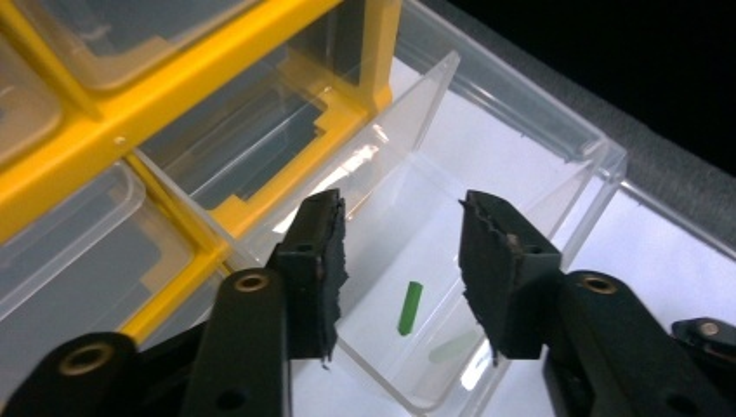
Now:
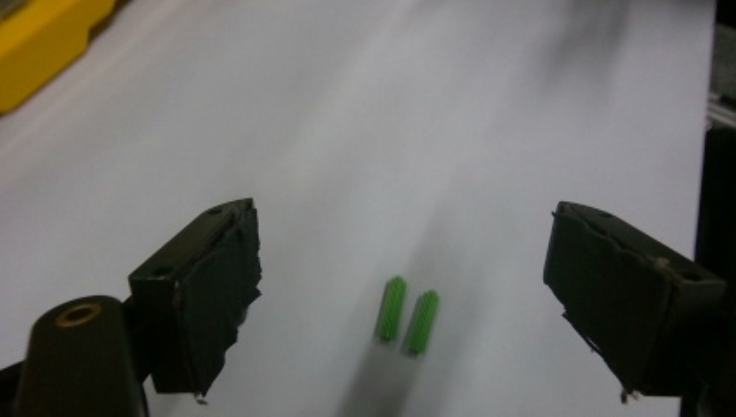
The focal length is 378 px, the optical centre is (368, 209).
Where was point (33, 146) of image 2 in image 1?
out of view
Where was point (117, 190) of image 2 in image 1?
out of view
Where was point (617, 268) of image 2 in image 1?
on the gripper
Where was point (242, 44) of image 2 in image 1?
out of view
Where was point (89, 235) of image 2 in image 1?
out of view
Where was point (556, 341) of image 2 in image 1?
out of view
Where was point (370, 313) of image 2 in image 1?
out of view
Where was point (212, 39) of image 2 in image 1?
out of view
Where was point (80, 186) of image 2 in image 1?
out of view
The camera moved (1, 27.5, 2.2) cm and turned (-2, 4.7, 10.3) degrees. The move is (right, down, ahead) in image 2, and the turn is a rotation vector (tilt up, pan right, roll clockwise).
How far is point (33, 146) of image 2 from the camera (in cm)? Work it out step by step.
Match in image 1: out of view, so can't triangulate
Estimated depth ≈ 17.6 cm
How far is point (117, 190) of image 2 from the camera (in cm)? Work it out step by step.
Match in image 1: out of view, so can't triangulate
Estimated depth ≈ 16.9 cm
